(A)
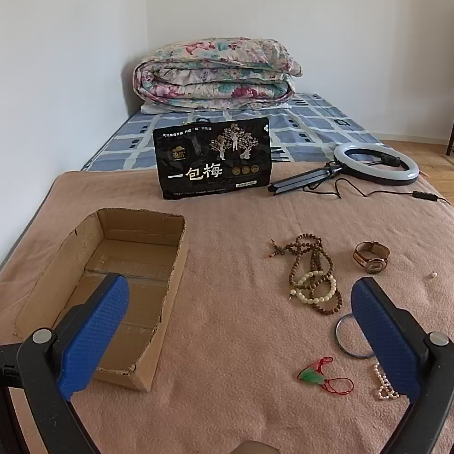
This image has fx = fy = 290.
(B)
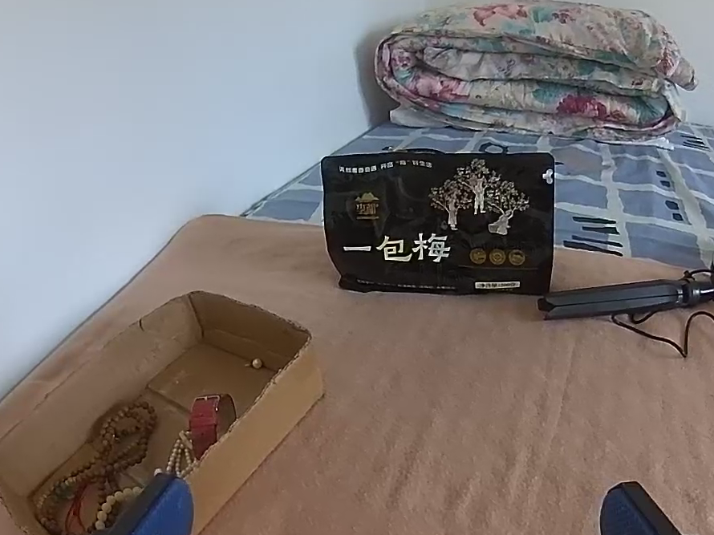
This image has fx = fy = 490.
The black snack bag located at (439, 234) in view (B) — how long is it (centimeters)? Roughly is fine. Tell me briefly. Around 24 cm, longest side.
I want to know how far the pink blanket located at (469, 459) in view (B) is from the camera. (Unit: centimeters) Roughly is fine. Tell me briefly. Somewhere near 35 cm.
